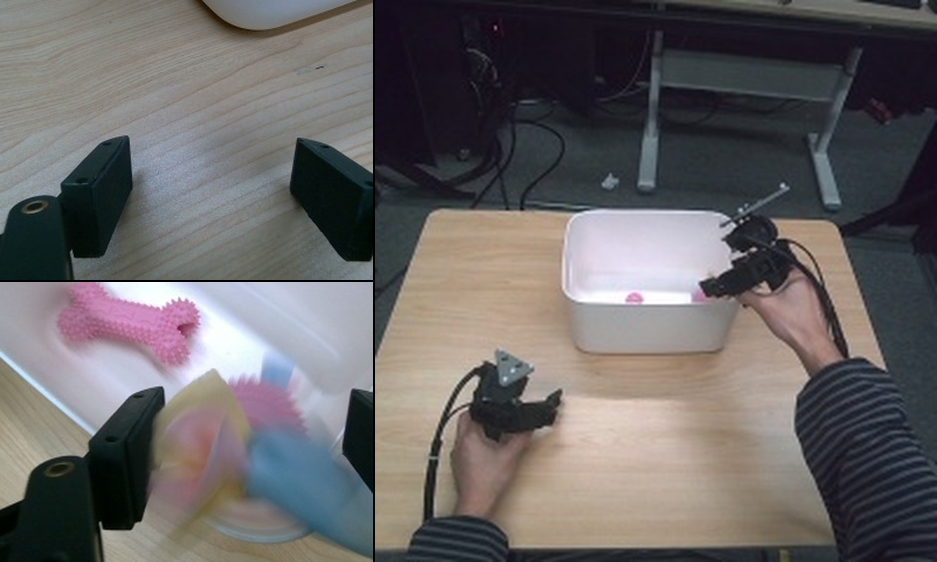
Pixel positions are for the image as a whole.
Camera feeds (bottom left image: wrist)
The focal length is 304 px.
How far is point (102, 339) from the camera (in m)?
0.27
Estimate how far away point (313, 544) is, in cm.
23.4
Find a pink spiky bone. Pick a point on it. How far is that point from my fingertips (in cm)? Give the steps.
Where the fingertips would meet: at (254, 416), depth ≈ 11.2 cm
Pink spiky bone: at (127, 321), depth ≈ 24.9 cm
Ahead = object depth - fingertip depth = 24.9 - 11.2 = 13.7 cm
Right of the fingertips ≈ -9.4 cm
Down from the fingertips ≈ -7.0 cm
Total distance = √(ahead² + right² + down²) = √(13.7² + (-9.4)² + (-7.0)²) = 18.0 cm
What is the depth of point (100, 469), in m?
0.07
